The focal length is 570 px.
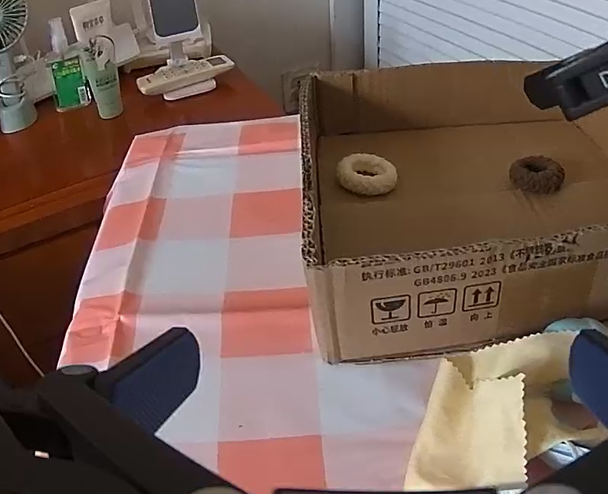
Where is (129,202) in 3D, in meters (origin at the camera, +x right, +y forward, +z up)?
(-0.148, 0.466, 0.035)

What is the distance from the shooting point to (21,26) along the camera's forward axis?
670 millimetres

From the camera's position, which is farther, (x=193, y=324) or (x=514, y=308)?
(x=193, y=324)

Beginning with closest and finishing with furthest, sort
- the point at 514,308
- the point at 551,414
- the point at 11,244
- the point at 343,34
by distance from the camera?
the point at 551,414 < the point at 514,308 < the point at 11,244 < the point at 343,34

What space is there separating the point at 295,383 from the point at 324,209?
14.0 cm

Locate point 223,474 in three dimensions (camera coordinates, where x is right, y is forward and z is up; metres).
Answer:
(-0.044, 0.277, -0.116)

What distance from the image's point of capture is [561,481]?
0.199 ft

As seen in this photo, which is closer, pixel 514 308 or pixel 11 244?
pixel 514 308

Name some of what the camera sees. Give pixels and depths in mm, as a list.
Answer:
- cream hair scrunchie (366, 173): 437 mm
- open cardboard box (544, 297): 294 mm
- brown scrunchie (537, 174): 389 mm
- orange-and-white checked cloth (207, 235): 422 mm
- yellow cloth (479, 419): 241 mm
- wooden nightstand (31, 174): 627 mm

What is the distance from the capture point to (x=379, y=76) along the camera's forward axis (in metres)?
0.467

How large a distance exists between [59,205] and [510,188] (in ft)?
1.533

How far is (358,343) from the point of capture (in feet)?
1.013

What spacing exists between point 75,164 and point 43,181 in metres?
0.045

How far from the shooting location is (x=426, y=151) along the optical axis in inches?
18.35

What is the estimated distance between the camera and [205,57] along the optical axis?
840mm

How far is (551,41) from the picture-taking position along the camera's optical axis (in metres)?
0.677

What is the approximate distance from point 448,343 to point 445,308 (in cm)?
3.0

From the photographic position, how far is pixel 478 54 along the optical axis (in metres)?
0.826
